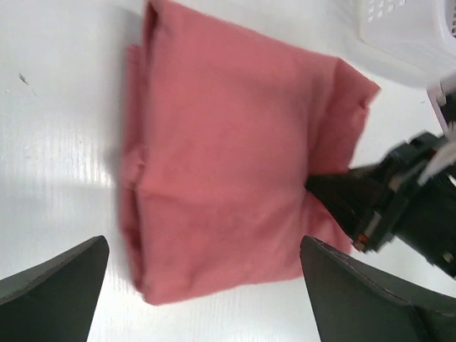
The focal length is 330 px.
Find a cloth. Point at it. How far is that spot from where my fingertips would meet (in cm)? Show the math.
Where the fingertips would meet: at (197, 244), depth ≈ 14.9 cm
Cloth: at (240, 113), depth ≈ 28.2 cm
Forward = object depth − fingertip depth = 28.2 − 14.9 = 13.3 cm
Right of the fingertips ≈ 3.6 cm
Down from the fingertips ≈ -9.6 cm
Straight-line distance = √(forward² + right² + down²) = √(13.3² + 3.6² + (-9.6)²) = 16.8 cm
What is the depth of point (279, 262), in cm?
33.4
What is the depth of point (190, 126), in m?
0.260
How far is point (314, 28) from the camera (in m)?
0.346
